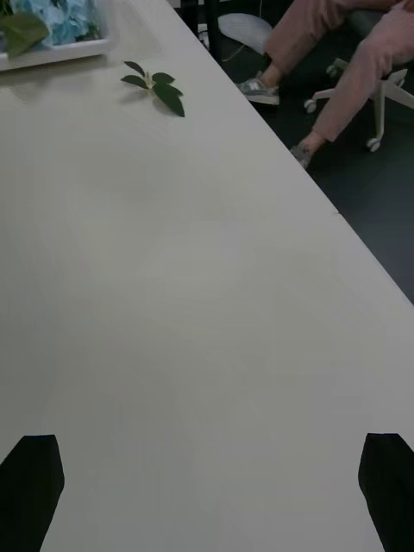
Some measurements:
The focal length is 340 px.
Going by depth from the camera, is the spot at (93, 272) the nearer one relative to the spot at (116, 438)? Write 1 for yes and 0 for no. 0
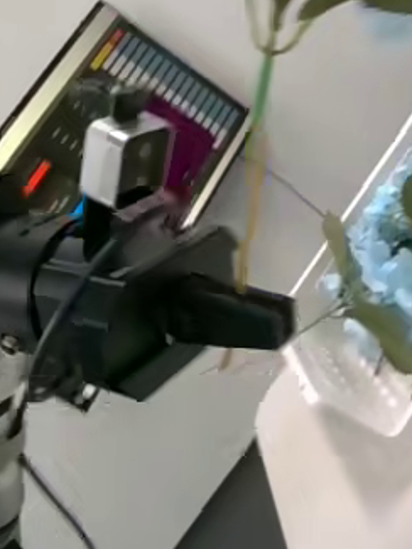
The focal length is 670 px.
Going by depth from the camera, is the spot at (200, 152) the nearer one relative to the spot at (228, 529)? Write 1 for yes and 0 for no. 1
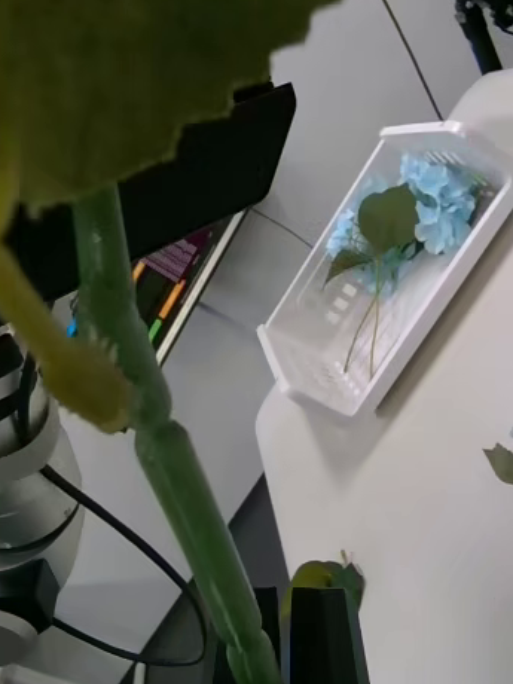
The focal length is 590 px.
Going by depth from the camera, is the spot at (304, 137) the nearer one relative to the spot at (470, 411)? Write 1 for yes and 0 for no. 0
